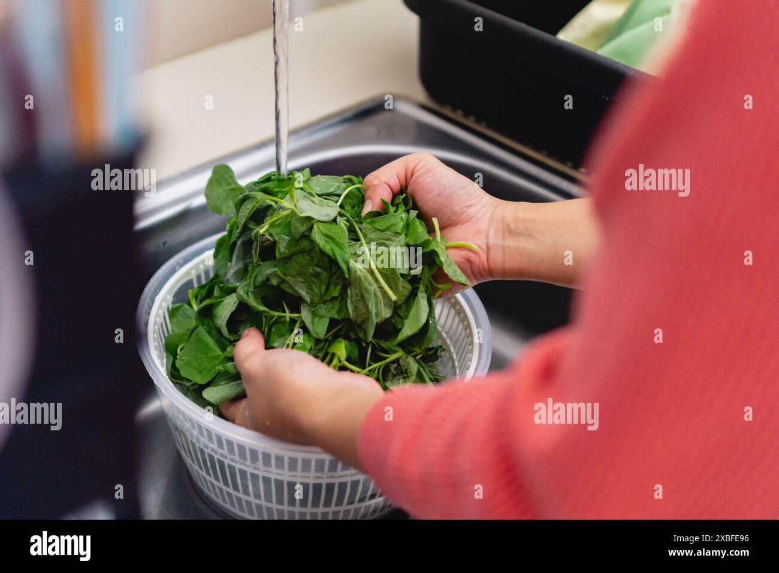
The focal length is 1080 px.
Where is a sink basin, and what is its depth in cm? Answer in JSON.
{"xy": [344, 157], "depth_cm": 90.7}
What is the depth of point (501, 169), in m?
0.908
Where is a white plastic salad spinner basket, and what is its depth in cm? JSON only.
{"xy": [259, 455], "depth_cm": 65.7}
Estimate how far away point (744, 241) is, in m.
0.461
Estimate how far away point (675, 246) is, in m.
0.461
